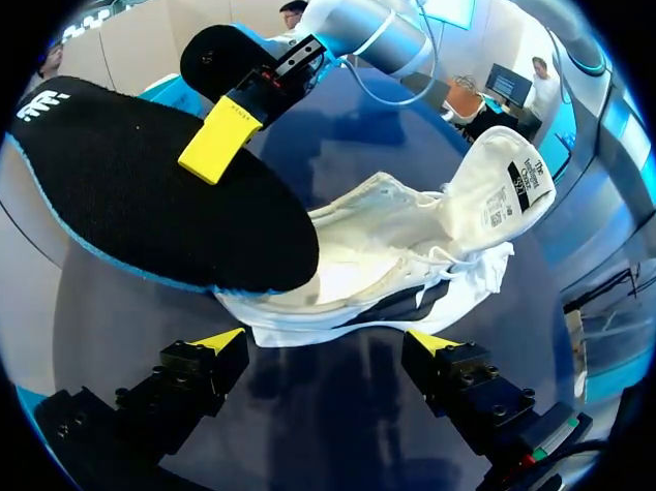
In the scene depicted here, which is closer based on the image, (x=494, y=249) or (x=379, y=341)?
(x=494, y=249)

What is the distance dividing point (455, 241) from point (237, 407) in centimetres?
23.5

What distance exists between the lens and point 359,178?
0.300 metres

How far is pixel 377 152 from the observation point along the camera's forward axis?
337 mm

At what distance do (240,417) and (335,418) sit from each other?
89 millimetres

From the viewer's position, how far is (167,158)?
67mm

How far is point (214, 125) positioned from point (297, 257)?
0.076 meters

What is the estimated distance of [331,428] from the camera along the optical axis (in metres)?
0.145

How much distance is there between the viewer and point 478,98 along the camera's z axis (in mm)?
1078

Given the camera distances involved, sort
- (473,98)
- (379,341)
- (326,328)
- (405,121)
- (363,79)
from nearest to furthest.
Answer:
1. (326,328)
2. (379,341)
3. (405,121)
4. (363,79)
5. (473,98)

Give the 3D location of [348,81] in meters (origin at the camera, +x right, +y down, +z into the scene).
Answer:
(0.066, -0.535, 0.562)

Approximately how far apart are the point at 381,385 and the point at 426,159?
1.143 feet

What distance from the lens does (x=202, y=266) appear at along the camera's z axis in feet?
0.210

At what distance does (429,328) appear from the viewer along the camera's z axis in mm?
178

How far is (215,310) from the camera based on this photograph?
0.653 ft

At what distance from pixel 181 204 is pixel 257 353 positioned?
163 millimetres

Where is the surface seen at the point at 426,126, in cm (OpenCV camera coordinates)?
(22.4, -27.1, 40.8)

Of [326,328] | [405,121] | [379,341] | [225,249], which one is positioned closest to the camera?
[225,249]

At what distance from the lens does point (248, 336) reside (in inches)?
7.40

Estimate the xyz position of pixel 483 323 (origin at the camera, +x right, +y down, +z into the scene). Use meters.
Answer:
(0.179, 0.088, 0.193)

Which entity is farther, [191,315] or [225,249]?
[191,315]

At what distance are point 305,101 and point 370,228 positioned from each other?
0.448 metres

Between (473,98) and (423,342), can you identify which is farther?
(473,98)
